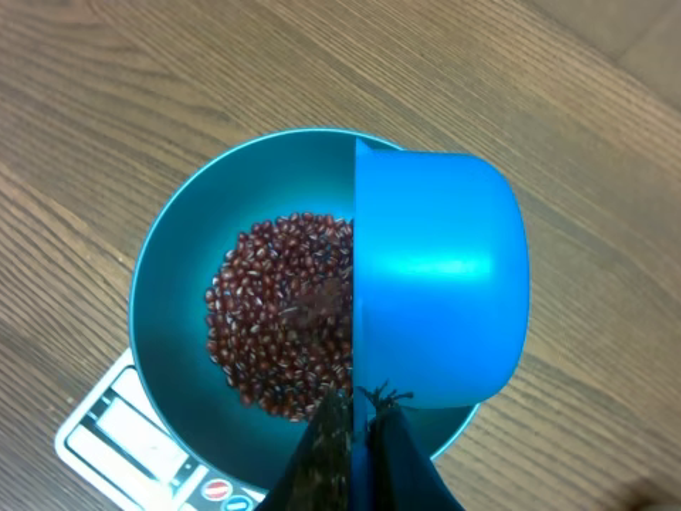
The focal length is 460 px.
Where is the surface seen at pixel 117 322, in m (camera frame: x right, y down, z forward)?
(-0.138, 0.042, 0.296)

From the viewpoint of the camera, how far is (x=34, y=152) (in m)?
0.317

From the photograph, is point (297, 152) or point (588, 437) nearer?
point (297, 152)

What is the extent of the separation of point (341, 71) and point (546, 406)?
0.289 m

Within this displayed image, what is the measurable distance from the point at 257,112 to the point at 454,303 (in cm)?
27.7

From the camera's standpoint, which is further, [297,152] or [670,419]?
[670,419]

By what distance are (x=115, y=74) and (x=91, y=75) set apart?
16 mm

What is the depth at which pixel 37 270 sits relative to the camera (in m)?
0.299

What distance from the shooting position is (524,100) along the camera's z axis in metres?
0.368

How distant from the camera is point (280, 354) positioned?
0.826 feet

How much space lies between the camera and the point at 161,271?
221 mm

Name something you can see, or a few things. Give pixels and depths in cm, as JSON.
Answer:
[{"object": "scoop", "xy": [440, 277], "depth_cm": 10.4}]

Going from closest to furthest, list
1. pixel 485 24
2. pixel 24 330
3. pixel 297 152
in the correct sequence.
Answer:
1. pixel 297 152
2. pixel 24 330
3. pixel 485 24

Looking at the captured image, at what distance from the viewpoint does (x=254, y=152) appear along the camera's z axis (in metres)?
0.228

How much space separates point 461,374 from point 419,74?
30.9 cm

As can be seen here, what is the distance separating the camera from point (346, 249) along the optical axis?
0.267 m

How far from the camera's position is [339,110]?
34.8 cm

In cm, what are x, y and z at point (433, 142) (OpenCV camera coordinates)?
(7.2, -8.7, 34.9)
